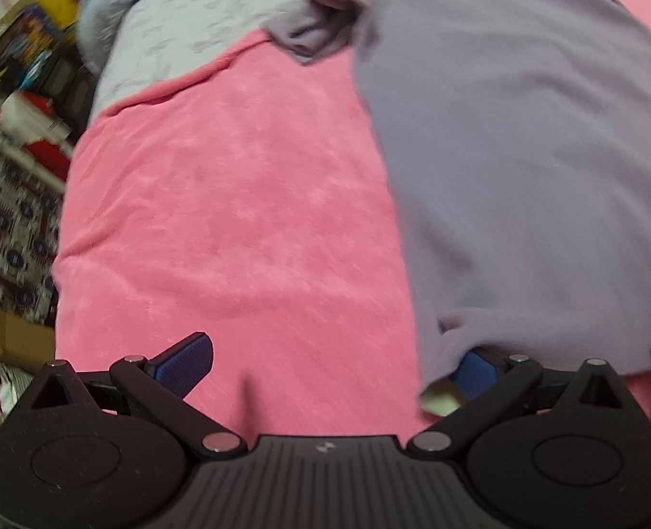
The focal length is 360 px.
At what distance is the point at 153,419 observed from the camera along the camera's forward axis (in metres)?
0.07

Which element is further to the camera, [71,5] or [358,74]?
[71,5]

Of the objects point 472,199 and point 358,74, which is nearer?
point 472,199

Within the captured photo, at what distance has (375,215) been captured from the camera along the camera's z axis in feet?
0.68

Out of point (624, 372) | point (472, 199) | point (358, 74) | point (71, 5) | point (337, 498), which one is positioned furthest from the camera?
point (71, 5)

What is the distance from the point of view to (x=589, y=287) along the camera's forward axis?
0.486 feet

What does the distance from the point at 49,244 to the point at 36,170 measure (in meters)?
0.29

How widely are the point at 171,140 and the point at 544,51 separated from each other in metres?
0.33

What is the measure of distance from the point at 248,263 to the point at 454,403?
0.14 metres

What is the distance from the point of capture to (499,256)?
170mm

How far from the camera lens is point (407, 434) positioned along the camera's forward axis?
15.3cm

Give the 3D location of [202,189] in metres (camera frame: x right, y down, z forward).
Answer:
(-0.092, -0.056, 0.254)

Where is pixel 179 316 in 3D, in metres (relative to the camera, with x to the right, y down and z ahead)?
(-0.091, 0.033, 0.210)

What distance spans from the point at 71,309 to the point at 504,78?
1.239 ft

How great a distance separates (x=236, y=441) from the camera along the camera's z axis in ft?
0.21

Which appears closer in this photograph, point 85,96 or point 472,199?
point 472,199

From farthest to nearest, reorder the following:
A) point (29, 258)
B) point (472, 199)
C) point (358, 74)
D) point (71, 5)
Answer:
point (71, 5) > point (29, 258) > point (358, 74) > point (472, 199)

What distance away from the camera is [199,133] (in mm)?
286

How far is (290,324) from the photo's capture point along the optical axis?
0.627 feet

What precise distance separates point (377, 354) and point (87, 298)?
8.64 inches

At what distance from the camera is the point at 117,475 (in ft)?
0.15

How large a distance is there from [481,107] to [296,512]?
0.787 ft

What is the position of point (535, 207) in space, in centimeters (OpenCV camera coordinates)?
(11.7, -3.1, 17.3)
